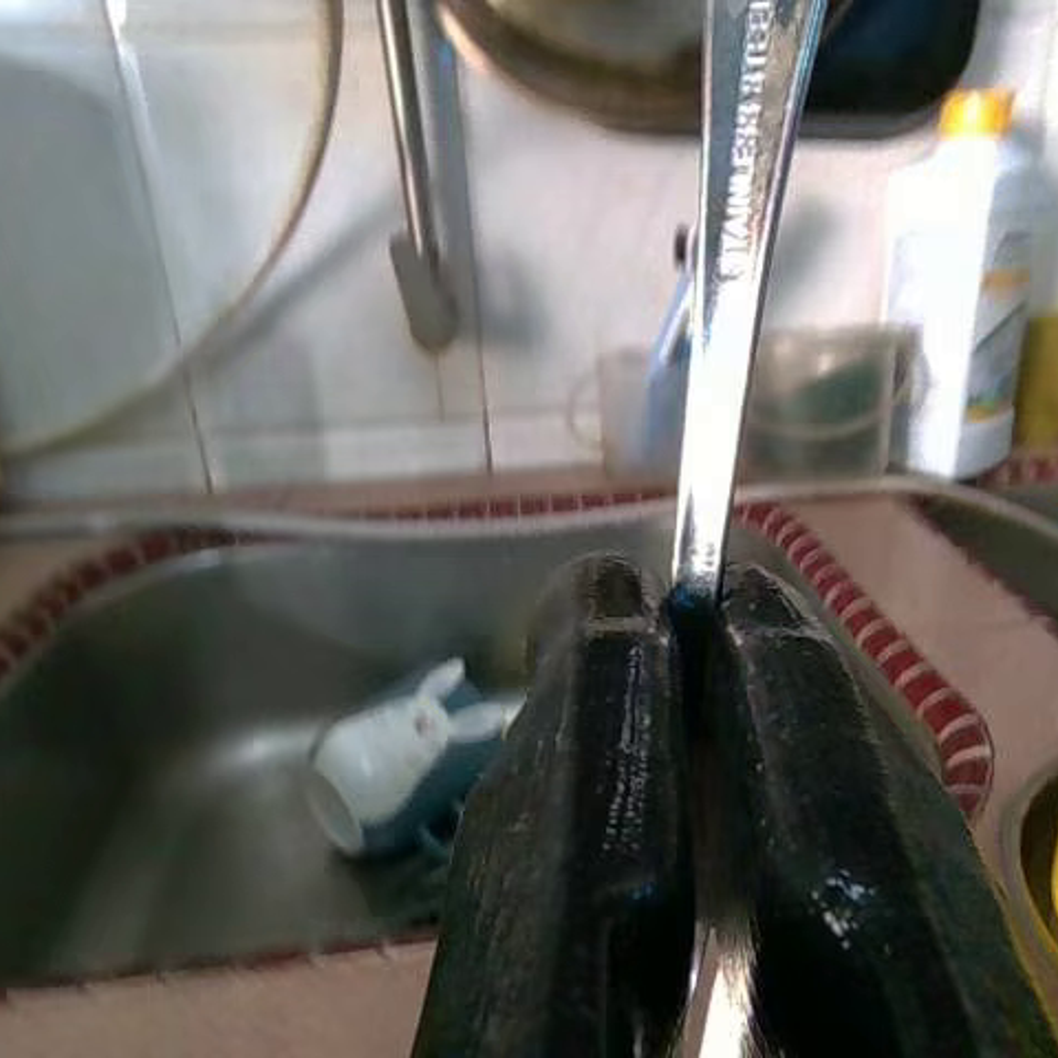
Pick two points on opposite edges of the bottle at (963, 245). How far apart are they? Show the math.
Real size: about 22.3 cm
Edge pixels: (957, 477), (967, 91)
Apparent size = sqrt((967 - 957)^2 + (477 - 91)^2) = 386 px
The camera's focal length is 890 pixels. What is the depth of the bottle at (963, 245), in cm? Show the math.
Depth = focal length * real size / apparent size = 890 * 22.3 / 386 = 51.4 cm
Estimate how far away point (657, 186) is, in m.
0.559
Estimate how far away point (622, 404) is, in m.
0.552
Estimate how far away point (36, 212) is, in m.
0.514
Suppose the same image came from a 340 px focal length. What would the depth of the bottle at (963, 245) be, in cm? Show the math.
Depth = focal length * real size / apparent size = 340 * 22.3 / 386 = 19.6 cm
